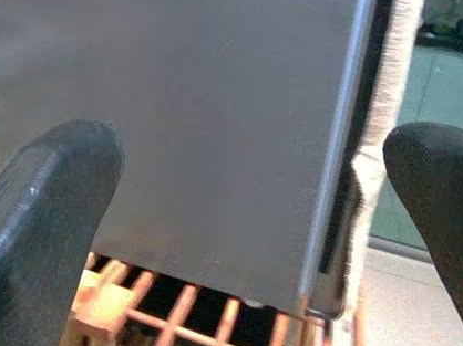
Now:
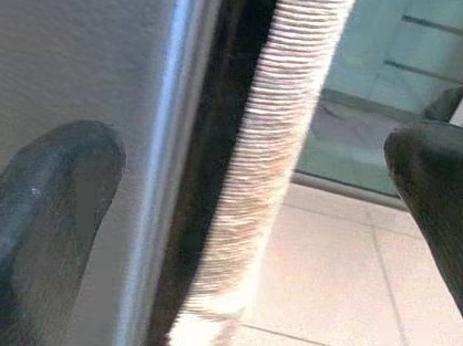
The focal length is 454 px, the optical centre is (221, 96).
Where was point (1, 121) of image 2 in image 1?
[307, 50]
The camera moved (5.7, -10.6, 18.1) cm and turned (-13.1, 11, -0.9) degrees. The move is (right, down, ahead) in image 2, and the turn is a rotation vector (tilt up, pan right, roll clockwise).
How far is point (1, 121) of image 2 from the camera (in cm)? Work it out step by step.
Same point in image 1: (307, 50)
Lens distortion: small
With the camera's turn undone = (307, 50) rotated by (13.1, -11, 0.9) degrees = (222, -57)
Disparity in x = 222 - 1 = 221 px
Pixels from centre = 222 - 221 = 1 px
Depth = (focal length * move right - pixels from centre * move ahead) / disparity = (454 * 5.7 - 1 * 18.1) / 221 = (2587.8 - 18.1) / 221 = 2569.7 / 221 = 11.6 cm
